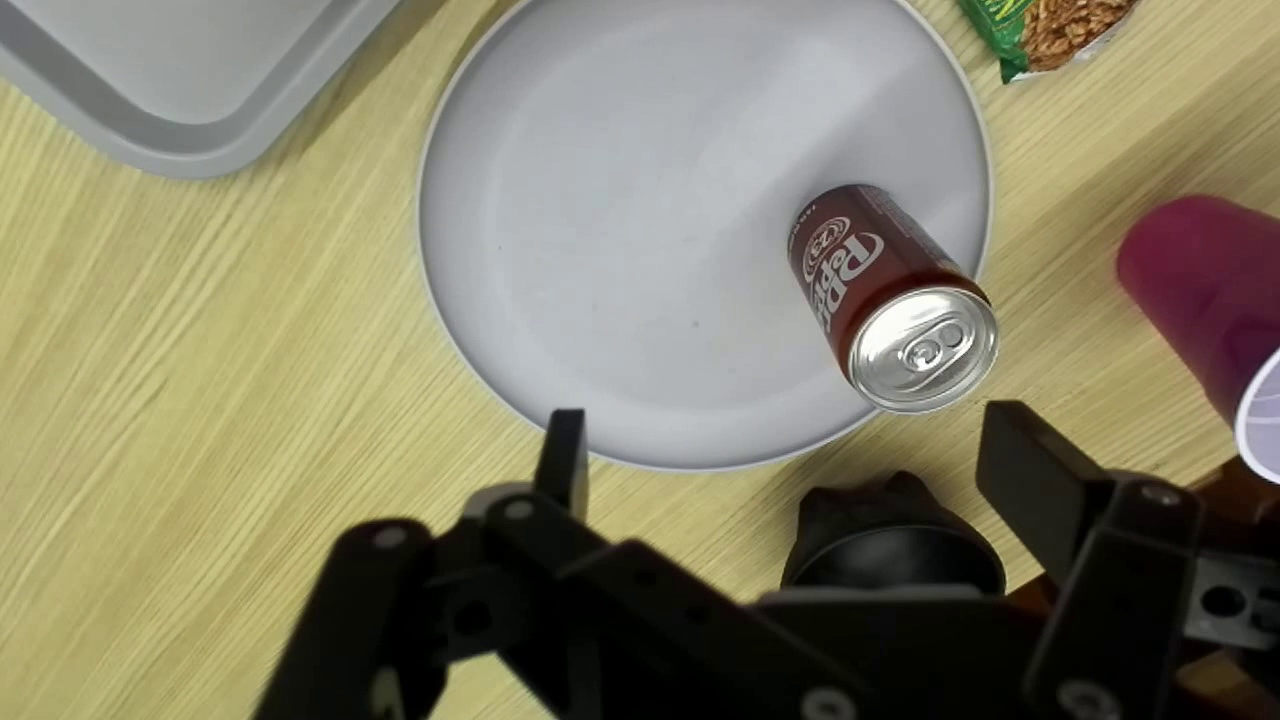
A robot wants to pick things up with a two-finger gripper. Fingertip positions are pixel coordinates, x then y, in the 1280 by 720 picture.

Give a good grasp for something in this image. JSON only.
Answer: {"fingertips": [[809, 358], [994, 260]]}

